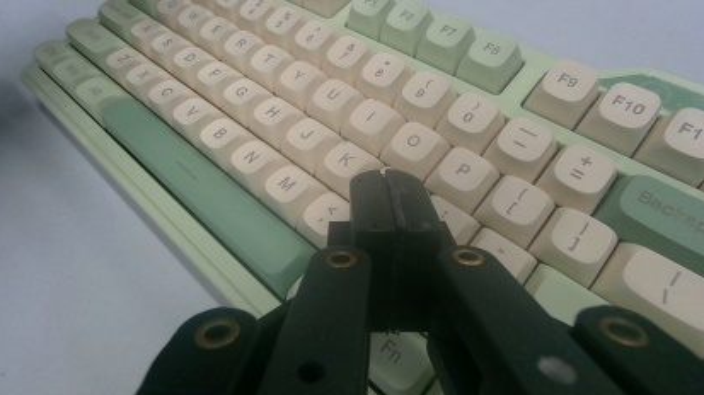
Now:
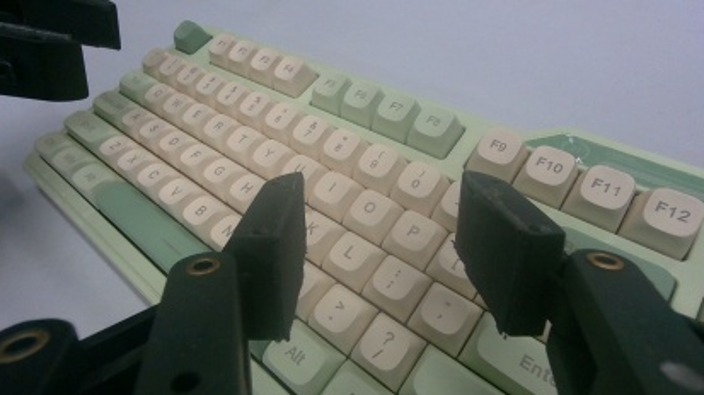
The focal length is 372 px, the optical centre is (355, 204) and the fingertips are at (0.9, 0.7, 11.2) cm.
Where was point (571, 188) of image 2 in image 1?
[648, 134]
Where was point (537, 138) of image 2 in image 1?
[612, 77]
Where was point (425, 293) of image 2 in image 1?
[472, 239]
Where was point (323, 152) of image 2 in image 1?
[361, 77]
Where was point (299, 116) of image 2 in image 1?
[333, 37]
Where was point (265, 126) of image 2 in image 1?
[294, 46]
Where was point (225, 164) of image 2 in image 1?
[248, 85]
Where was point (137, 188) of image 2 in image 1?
[146, 105]
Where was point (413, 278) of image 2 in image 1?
[460, 221]
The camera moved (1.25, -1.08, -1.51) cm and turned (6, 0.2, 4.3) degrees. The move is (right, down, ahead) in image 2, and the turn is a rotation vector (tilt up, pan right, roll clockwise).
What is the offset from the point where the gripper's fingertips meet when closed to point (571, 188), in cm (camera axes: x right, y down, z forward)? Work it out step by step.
Same point in image 1: (648, 134)
Lens distortion: small
Without the rotation = (648, 134) rotated by (-6, -0.2, -4.3) degrees = (636, 153)
Parallax in x = 636 - 571 = 65 px
Pixels from centre = 636 - 355 = 281 px
Depth = (focal length * move right - pixels from centre * move ahead) / parallax = (372 * 1.25 - 281 * (-1.51)) / 65 = (465 - (-424.31)) / 65 = 889.31 / 65 = 13.7 cm
Right of the camera = (x - centre x) * depth / focal length = (571 - 355) * 13.7 / 372 = 8.0 cm
Down from the camera = (y - centre y) * depth / focal length = (188 - 204) * 13.7 / 372 = -0.6 cm
Offset = (right, down, depth) - fingertips = (8.0, -0.6, 13.7) - (0.9, 0.7, 11.2) = (7.1, -1.3, 2.5) cm
Would closing now pinch that exact spot? no
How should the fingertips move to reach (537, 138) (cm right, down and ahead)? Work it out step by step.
Same point in image 1: (612, 77)
Lens distortion: small
Without the rotation = (612, 77) rotated by (-6, -0.2, -4.3) degrees = (594, 101)
Parallax in x = 594 - 537 = 57 px
Pixels from centre = 594 - 355 = 239 px
Depth = (focal length * move right - pixels from centre * move ahead) / parallax = (372 * 1.25 - 239 * (-1.51)) / 57 = (465 - (-360.89)) / 57 = 825.89 / 57 = 14.5 cm
Right of the camera = (x - centre x) * depth / focal length = (537 - 355) * 14.5 / 372 = 7.1 cm
Down from the camera = (y - centre y) * depth / focal length = (138 - 204) * 14.5 / 372 = -2.6 cm
Offset = (right, down, depth) - fingertips = (7.1, -2.6, 14.5) - (0.9, 0.7, 11.2) = (6.2, -3.3, 3.3) cm
Would closing now pinch that exact spot? no
